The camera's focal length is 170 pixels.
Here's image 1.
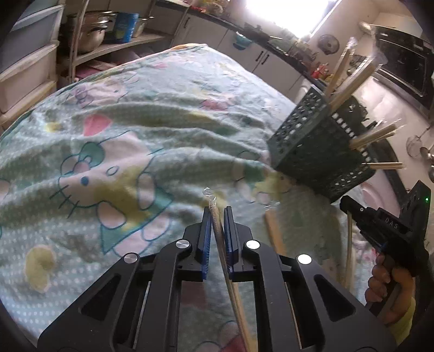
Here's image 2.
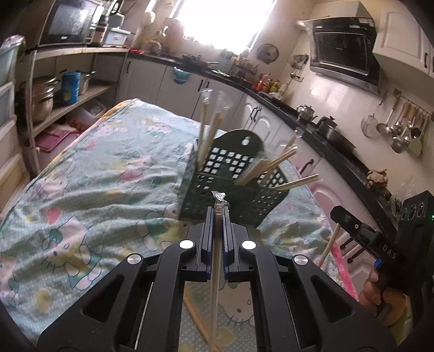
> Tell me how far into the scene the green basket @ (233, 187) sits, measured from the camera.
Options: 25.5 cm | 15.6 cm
25.5 cm
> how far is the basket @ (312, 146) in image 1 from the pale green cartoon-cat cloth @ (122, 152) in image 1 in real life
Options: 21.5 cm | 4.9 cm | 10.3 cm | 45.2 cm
21.5 cm
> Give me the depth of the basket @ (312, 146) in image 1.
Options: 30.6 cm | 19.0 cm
19.0 cm
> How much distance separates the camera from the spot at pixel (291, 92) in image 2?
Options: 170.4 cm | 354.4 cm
170.4 cm
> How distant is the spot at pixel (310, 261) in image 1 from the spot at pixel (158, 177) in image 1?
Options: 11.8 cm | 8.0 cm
11.8 cm
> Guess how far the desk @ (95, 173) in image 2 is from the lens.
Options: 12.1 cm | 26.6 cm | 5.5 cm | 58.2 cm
26.6 cm
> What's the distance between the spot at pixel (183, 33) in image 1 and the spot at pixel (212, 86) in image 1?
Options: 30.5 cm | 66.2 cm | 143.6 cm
143.6 cm
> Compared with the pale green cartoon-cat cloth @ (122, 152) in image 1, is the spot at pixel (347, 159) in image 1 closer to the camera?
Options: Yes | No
No
